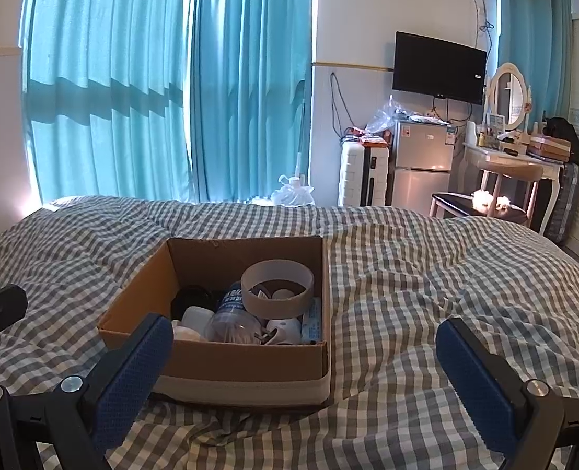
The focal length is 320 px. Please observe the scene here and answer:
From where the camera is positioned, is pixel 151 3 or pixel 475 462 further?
pixel 151 3

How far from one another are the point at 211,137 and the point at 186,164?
0.948ft

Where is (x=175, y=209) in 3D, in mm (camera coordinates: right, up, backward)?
(-271, 59, -735)

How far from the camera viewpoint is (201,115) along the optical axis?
2.28m

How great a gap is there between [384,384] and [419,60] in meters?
2.25

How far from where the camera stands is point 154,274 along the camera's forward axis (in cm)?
38.3

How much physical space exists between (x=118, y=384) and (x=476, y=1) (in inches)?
112.72

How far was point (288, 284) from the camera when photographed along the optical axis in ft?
1.40

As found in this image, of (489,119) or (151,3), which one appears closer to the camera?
(151,3)

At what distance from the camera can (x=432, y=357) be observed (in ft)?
1.02

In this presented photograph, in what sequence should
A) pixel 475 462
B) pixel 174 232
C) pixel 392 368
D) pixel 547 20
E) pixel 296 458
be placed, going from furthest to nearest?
pixel 547 20, pixel 174 232, pixel 392 368, pixel 296 458, pixel 475 462

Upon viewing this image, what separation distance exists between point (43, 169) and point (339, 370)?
1.20 metres

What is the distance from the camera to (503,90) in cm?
190.1

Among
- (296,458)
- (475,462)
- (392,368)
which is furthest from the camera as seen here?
(392,368)

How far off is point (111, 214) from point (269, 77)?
1912mm

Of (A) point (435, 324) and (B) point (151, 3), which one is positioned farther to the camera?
(B) point (151, 3)

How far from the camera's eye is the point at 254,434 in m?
0.27

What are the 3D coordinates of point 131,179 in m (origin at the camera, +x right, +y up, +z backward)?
(-0.845, 0.286, -1.557)

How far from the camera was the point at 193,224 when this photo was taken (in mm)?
662

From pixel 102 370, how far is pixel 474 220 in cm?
79.4

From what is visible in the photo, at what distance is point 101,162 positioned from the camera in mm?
1273

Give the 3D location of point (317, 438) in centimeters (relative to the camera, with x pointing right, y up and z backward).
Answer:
(2.3, -18.7, -25.3)

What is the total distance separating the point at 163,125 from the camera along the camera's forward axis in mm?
1818
